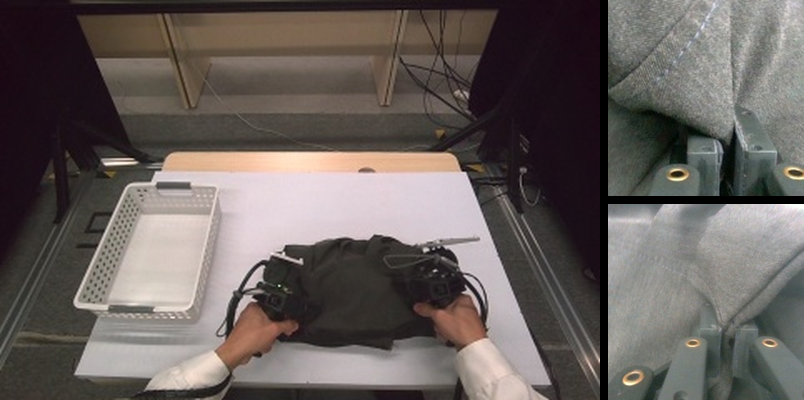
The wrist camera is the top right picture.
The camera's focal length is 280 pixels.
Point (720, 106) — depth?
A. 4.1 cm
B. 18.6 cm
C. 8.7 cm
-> C.
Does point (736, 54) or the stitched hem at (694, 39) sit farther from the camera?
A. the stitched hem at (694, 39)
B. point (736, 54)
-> B.
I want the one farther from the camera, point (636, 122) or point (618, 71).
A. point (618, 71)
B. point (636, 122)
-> B.
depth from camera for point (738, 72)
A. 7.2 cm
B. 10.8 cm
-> B.
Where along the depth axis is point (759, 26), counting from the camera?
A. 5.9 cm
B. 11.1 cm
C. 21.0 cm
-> B.
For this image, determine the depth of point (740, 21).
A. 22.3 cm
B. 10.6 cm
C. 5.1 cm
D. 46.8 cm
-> B.
